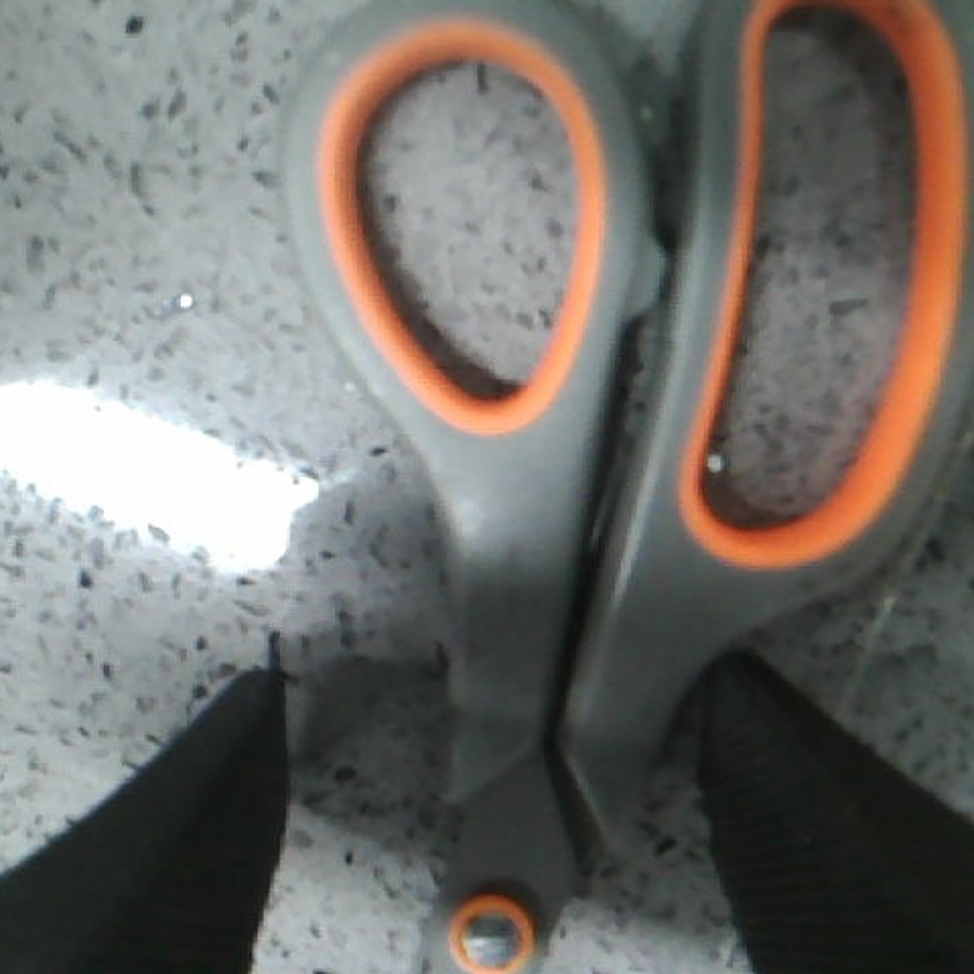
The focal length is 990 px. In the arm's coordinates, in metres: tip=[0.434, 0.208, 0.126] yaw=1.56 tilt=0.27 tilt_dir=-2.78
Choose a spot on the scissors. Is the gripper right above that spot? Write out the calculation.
Scissors: pixel (601, 599)
Going straight down, the gripper lands at: (509, 734)
Offset right in the picture ~ 0.011 m
Offset up in the picture ~ 0.016 m
Picture right, in the arm's axes = (cos(yaw), sin(yaw)) = (cos(1.56), sin(1.56)) = (0.011, 1.000)
Picture up, in the arm's axes = (-sin(yaw), cos(yaw)) = (-1.000, 0.011)
Move = offset right * picture right + offset up * picture up = 0.011 * (0.011, 1.000) + 0.016 * (-1.000, 0.011) = (-0.016, 0.011) m
Target = tip + move = (0.434, 0.208) + (-0.016, 0.011) = (0.418, 0.219) m
Length of the move = sqrt((-0.016)**2 + 0.011**2) = 0.019 m
Lined up (within 0.02 m)? 0.019 < 0.02, so yes
